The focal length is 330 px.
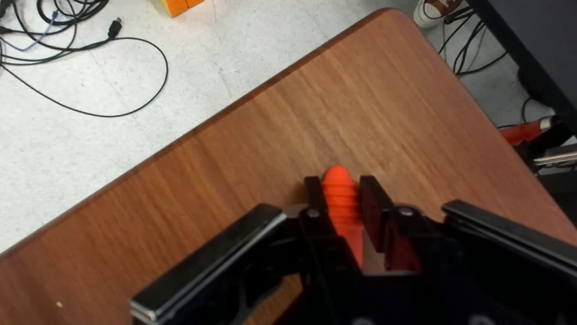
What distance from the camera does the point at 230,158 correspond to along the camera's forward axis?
0.178 meters

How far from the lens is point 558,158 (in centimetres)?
25.7

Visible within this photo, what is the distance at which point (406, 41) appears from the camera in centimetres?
19.8

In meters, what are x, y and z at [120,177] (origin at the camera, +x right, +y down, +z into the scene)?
(-0.087, 0.008, 0.172)

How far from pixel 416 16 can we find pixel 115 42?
913 mm

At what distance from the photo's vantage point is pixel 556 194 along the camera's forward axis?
1.324 ft

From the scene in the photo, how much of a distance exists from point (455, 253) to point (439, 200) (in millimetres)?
96

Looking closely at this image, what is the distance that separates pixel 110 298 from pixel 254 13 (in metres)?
1.023

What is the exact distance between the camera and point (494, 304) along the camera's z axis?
7.5 cm

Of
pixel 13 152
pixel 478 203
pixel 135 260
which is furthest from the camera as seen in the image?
pixel 13 152

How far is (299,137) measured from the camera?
0.183 m

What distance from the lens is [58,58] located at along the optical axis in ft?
3.163

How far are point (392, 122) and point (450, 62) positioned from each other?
1050 millimetres

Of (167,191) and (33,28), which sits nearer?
(167,191)

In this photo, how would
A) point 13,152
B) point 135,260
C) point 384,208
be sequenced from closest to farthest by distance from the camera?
1. point 384,208
2. point 135,260
3. point 13,152

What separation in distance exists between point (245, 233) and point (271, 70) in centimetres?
95.9

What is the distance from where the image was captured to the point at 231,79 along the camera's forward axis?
100.4 cm

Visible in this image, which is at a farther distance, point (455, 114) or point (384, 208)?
point (455, 114)

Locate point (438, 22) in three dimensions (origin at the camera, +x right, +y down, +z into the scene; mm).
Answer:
(471, -436, 1033)

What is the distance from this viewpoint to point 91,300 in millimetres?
160

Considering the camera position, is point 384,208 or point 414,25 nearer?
point 384,208

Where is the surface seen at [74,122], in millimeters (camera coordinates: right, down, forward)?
(-613, -116, 951)

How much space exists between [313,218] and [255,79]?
933 millimetres
